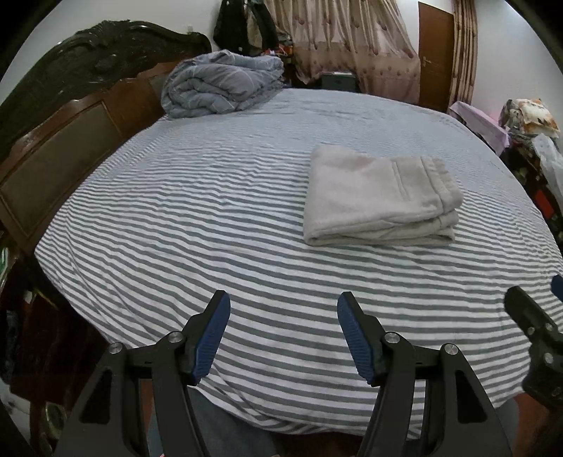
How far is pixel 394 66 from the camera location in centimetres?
206.7

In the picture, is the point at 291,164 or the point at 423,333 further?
the point at 291,164

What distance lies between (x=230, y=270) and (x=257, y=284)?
48 mm

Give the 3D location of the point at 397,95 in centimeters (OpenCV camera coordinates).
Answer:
(175.8, -214.4, 239.6)

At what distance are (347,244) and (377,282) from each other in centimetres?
7.7

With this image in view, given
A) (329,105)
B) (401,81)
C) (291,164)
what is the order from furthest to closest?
(401,81) → (329,105) → (291,164)

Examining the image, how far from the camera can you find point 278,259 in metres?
0.318

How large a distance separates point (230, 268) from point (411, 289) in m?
0.270

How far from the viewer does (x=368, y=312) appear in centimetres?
25.4

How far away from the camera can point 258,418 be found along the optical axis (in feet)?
0.611

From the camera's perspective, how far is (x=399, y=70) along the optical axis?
81.99 inches

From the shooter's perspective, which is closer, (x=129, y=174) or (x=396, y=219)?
(x=396, y=219)

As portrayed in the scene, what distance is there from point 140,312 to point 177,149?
1.808 feet

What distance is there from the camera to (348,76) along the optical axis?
2291 mm

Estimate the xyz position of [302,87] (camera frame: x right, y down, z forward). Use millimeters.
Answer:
(329, -2275, 2710)

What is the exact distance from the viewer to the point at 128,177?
54.0 centimetres

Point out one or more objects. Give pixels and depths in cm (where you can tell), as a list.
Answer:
- dark wooden headboard (70, 116)
- bed (176, 218): 39.2 cm
- pants (380, 200): 31.9 cm
- rolled grey-blue quilt (221, 84): 76.9 cm

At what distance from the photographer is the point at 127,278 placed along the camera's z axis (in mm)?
304
